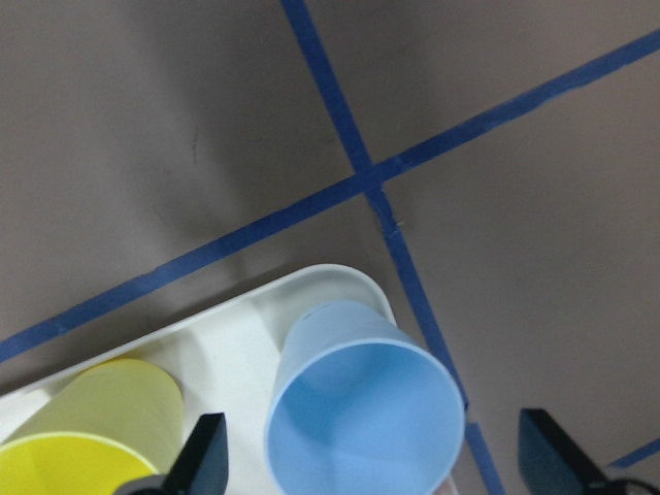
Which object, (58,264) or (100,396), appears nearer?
(100,396)

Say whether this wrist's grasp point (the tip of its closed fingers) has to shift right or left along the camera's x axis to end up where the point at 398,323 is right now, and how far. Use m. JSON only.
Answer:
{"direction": "right", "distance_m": 0.024}

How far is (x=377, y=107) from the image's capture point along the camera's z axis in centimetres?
23.7

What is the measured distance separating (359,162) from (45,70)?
0.487ft

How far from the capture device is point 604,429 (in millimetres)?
300

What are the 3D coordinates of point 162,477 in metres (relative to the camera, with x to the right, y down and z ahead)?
(-0.058, 0.078, 0.163)

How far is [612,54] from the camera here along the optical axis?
24.8 centimetres

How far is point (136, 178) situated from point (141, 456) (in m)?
0.123

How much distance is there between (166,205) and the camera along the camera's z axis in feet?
0.762

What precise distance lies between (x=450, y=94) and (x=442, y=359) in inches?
5.70

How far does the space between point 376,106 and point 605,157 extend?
13.1 cm

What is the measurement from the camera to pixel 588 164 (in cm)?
25.9

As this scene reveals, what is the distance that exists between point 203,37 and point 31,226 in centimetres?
12.0

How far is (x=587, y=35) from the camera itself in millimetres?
244

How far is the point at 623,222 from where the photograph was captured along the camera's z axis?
270mm

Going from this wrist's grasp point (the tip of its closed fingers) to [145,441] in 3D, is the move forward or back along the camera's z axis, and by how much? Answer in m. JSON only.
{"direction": "forward", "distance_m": 0.030}

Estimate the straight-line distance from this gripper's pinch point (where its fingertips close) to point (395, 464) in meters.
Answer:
0.062

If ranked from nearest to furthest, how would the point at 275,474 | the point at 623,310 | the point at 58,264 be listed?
the point at 275,474 < the point at 58,264 < the point at 623,310

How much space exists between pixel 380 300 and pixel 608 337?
14.8cm

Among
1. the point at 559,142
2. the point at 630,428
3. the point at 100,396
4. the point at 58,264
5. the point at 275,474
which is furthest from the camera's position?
the point at 630,428

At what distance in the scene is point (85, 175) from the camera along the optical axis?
0.224 metres

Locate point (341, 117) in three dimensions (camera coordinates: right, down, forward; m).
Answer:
(0.004, -0.065, 0.235)

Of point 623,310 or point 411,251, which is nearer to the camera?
point 411,251

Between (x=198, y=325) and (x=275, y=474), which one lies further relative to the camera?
(x=198, y=325)

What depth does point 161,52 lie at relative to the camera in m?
0.217

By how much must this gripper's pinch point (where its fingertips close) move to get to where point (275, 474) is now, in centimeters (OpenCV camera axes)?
(-3.4, 2.8, 2.2)

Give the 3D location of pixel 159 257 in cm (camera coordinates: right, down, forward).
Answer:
(-8.6, 0.4, 23.7)
